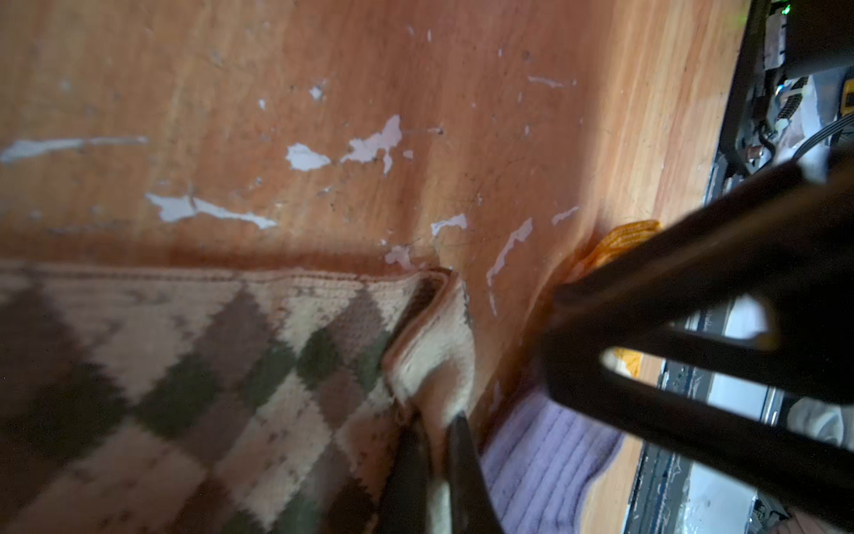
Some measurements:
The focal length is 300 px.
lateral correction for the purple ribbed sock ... Right by 5.2 cm
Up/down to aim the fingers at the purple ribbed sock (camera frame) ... Down
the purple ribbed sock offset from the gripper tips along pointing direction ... 2.0 cm
